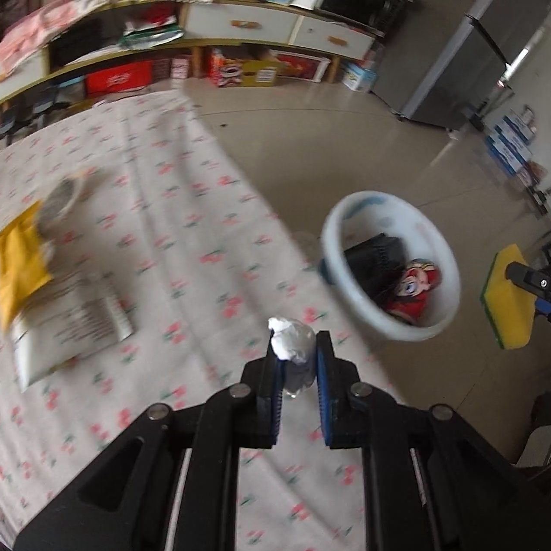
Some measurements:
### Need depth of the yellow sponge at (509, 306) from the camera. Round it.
0.16 metres

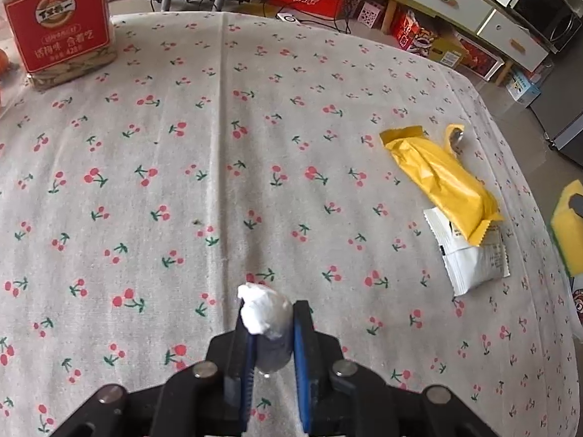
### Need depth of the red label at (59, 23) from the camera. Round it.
0.15 metres

